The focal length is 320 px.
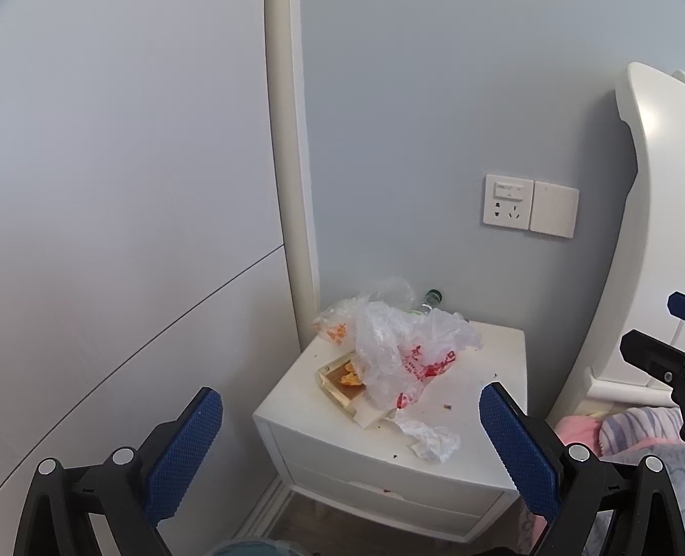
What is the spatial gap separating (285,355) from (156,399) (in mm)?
338

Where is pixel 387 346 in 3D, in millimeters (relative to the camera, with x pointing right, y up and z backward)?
(51, -77, -350)

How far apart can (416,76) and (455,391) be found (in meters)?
0.509

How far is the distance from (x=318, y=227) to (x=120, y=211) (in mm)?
387

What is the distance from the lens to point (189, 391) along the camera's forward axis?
446 mm

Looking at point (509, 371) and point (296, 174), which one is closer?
point (509, 371)

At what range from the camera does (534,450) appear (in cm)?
6.3

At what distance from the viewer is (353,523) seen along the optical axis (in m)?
0.668

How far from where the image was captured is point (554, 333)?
0.501 meters

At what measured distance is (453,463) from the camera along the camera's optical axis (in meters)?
0.296

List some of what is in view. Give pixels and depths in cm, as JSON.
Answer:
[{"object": "nightstand worktop", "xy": [481, 377], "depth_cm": 42.8}]

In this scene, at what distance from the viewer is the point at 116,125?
286mm

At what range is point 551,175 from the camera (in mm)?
420

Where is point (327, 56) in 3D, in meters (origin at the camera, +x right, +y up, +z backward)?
(-0.031, 0.423, -0.497)

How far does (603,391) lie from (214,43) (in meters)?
0.834

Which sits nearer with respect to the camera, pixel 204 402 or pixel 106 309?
pixel 204 402

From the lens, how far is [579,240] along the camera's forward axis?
429 mm

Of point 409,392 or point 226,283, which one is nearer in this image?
point 409,392
